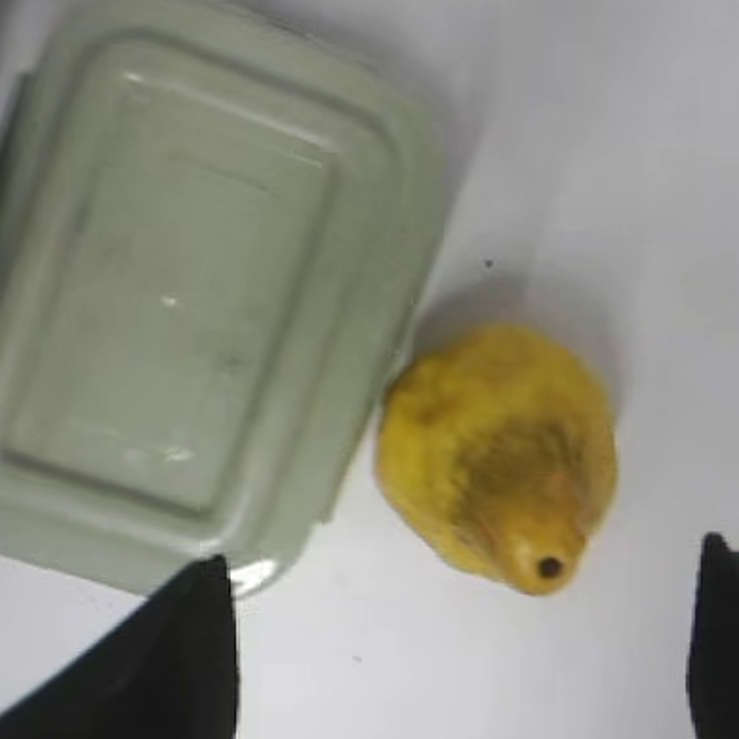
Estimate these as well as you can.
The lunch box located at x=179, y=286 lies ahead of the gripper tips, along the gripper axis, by 0.125 m.
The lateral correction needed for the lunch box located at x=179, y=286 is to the left.
